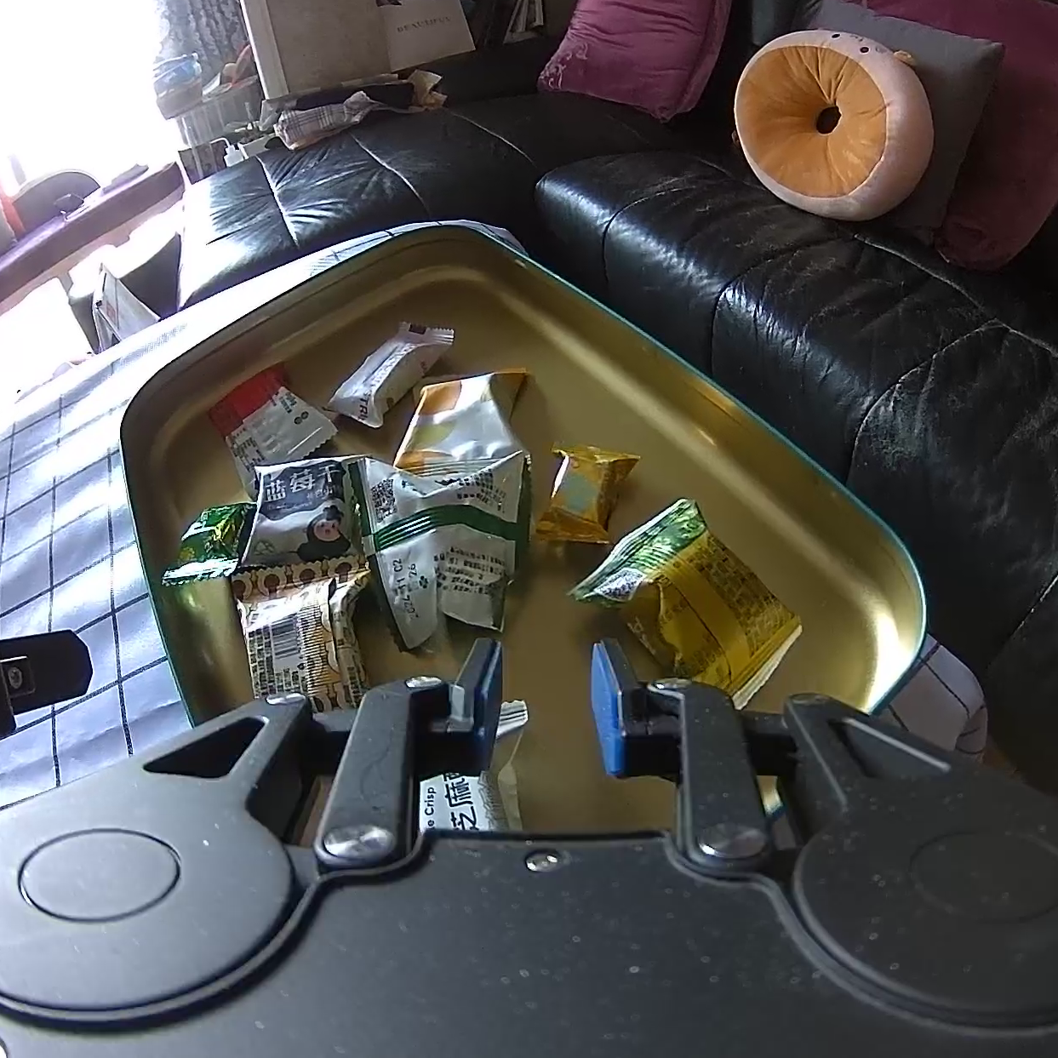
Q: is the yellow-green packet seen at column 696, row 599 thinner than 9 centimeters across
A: Yep.
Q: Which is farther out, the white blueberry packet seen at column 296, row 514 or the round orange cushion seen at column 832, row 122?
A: The round orange cushion.
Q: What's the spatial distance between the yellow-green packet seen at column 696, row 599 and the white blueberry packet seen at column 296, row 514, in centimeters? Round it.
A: 14 centimeters.
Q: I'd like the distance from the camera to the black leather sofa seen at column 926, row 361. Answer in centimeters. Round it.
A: 60 centimeters.
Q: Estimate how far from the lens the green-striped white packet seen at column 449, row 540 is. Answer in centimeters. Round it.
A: 19 centimeters.
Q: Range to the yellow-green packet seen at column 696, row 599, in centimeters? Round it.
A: 18 centimeters.
